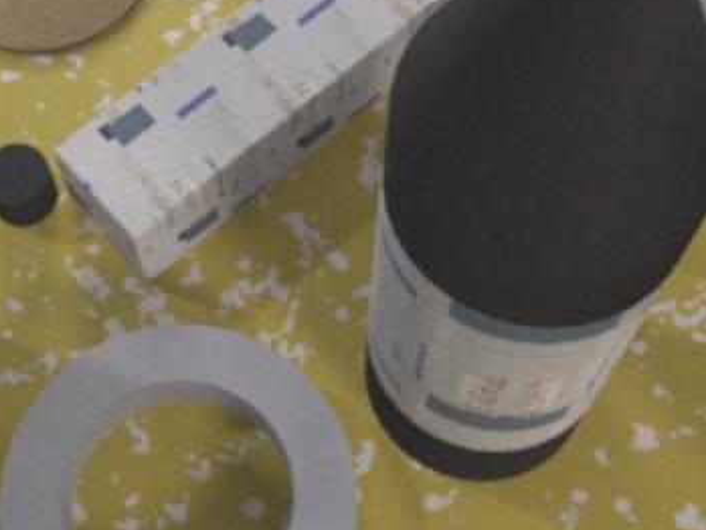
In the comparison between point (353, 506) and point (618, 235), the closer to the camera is point (618, 235).
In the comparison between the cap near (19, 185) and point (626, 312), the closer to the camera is point (626, 312).
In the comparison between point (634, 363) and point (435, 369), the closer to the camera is point (435, 369).
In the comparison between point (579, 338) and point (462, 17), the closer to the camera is point (462, 17).
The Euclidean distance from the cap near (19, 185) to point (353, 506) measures 17 cm.
